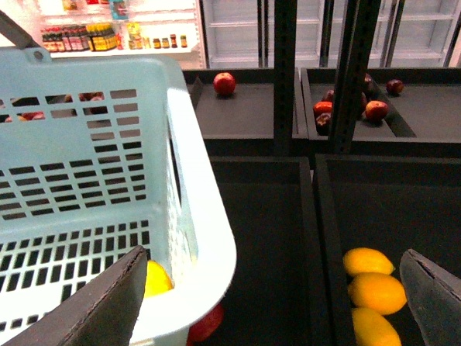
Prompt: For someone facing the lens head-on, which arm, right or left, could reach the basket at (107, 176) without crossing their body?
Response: right

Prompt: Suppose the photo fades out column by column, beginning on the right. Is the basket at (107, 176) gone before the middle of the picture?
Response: no

